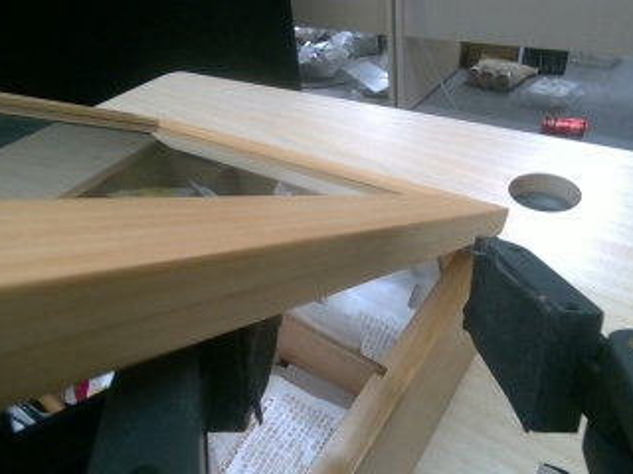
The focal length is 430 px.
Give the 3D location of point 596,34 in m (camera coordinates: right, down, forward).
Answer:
(0.840, -0.609, 1.245)

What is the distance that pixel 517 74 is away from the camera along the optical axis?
1745 millimetres

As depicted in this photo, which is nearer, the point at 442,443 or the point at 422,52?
the point at 442,443

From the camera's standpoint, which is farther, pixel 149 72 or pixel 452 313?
pixel 149 72

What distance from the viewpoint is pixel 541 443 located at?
18.4 centimetres

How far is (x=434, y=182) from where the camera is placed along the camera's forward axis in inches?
13.34

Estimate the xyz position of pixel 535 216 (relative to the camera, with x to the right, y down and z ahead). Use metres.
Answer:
(0.152, -0.014, 0.292)

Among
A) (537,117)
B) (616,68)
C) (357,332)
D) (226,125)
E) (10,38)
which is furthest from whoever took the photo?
(616,68)

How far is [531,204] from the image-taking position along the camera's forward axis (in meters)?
0.320

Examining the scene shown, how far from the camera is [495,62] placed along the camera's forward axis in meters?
1.817

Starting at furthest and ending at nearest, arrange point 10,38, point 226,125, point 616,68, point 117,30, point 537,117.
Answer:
1. point 616,68
2. point 537,117
3. point 117,30
4. point 10,38
5. point 226,125

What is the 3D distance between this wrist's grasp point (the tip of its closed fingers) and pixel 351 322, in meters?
0.047

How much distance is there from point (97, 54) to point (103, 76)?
0.047 meters

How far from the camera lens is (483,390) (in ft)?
0.675

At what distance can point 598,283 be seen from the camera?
0.796ft

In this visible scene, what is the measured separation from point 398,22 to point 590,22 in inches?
23.84

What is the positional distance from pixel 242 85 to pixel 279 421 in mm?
475

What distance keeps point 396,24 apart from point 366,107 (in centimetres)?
124.3

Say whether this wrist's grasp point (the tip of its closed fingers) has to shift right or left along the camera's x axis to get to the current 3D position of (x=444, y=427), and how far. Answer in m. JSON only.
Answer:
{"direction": "right", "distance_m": 0.045}

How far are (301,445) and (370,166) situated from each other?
26.1 centimetres

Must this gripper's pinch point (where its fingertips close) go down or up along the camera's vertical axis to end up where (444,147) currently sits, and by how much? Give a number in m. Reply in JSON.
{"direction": "up", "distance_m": 0.086}

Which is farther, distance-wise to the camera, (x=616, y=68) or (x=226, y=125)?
(x=616, y=68)

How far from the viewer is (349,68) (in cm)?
205.7

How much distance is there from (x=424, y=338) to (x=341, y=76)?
6.746 feet

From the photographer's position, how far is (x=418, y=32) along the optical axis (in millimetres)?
1538

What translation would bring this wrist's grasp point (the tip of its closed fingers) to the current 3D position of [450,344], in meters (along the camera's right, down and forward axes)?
(0.038, 0.035, 0.052)

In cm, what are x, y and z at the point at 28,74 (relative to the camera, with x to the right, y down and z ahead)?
(-58.3, -33.1, 89.3)
